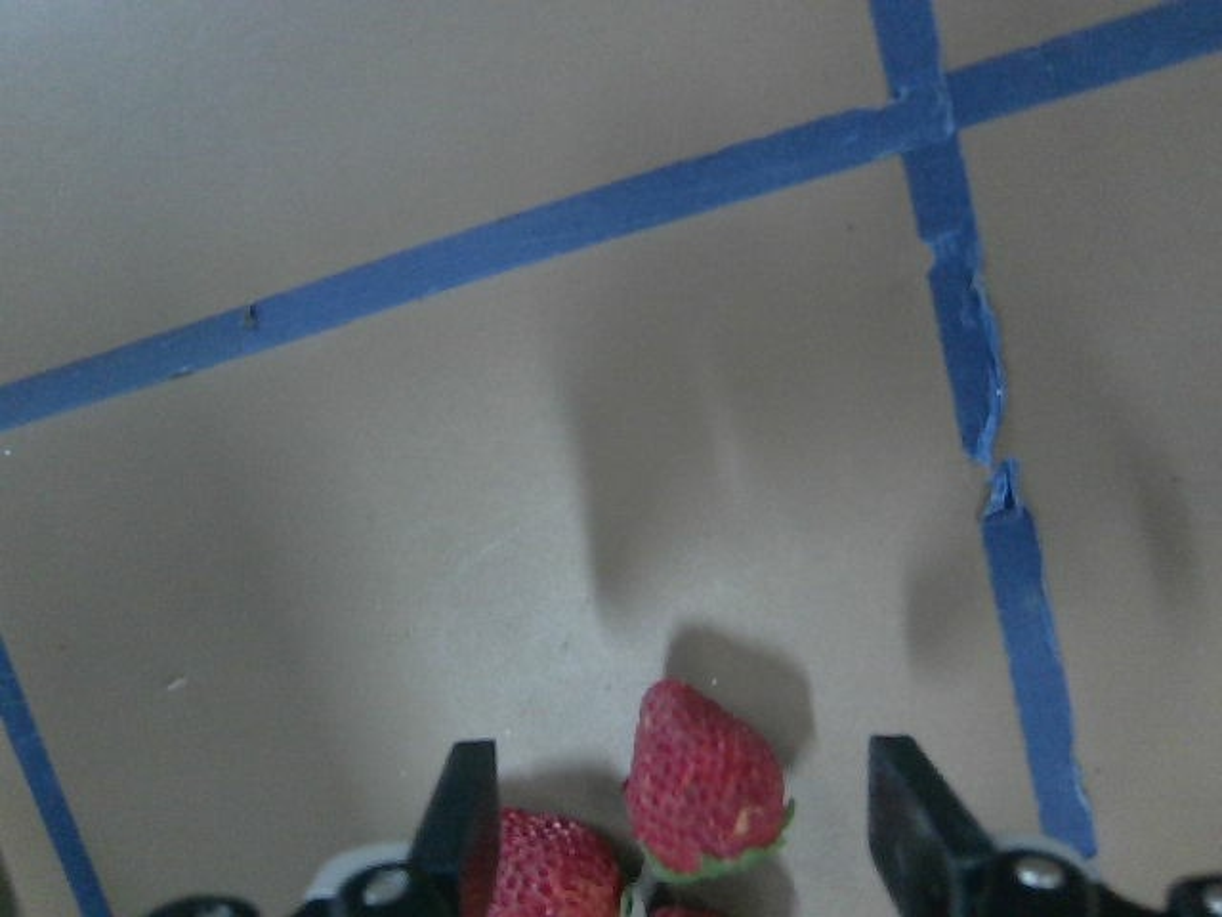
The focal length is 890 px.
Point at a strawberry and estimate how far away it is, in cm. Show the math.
Location: (707, 784)
Edge pixels: (678, 680), (725, 871)
Span in the image = sqrt((725 - 678)^2 + (871 - 680)^2) = 197 px
Actual span: about 3.5 cm
Distance = focal length * actual span / span in the image = 890 * 3.5 / 197 = 15.8 cm
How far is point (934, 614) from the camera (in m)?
0.17
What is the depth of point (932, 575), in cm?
16.9
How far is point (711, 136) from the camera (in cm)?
16.1
